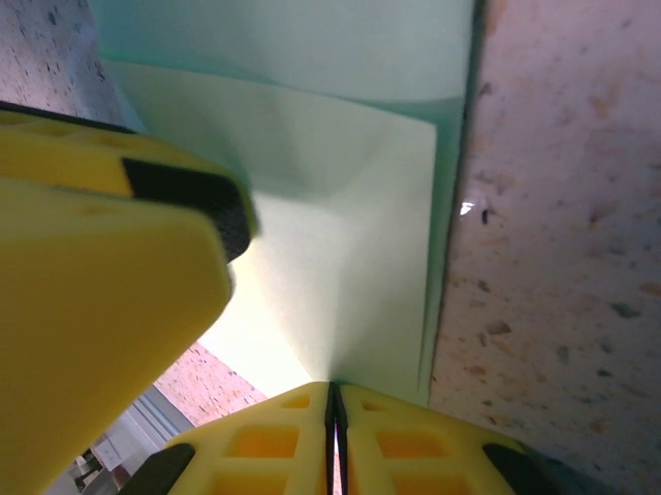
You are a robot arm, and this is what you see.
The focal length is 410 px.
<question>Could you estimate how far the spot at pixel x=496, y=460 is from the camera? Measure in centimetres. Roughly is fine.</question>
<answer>6 cm</answer>
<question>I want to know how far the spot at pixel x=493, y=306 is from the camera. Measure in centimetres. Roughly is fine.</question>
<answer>6 cm</answer>
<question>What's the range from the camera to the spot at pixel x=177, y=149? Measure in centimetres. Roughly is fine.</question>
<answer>9 cm</answer>
